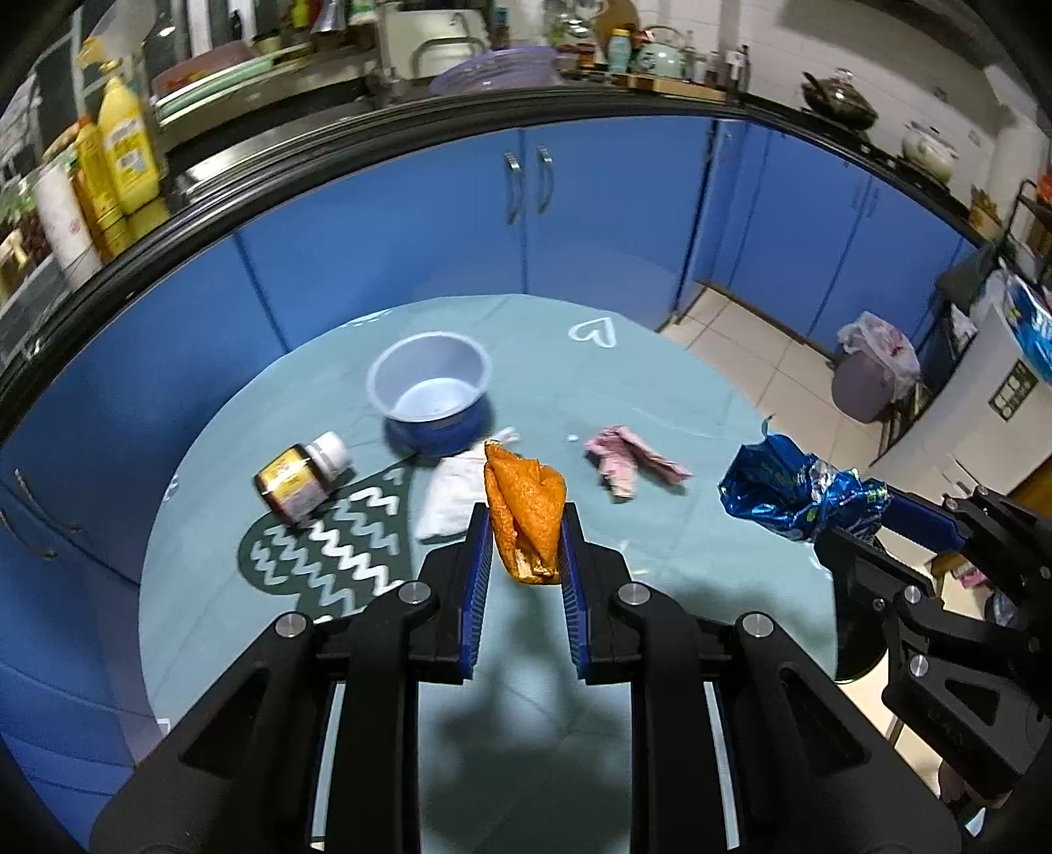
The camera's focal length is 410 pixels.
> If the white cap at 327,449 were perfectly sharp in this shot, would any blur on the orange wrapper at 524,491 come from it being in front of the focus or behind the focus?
in front of the focus
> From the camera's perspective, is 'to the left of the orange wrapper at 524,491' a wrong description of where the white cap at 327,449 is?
no
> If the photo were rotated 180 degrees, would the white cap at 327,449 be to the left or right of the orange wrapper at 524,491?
right
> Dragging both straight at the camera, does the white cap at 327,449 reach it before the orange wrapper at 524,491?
no
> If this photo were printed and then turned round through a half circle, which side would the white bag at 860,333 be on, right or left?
left
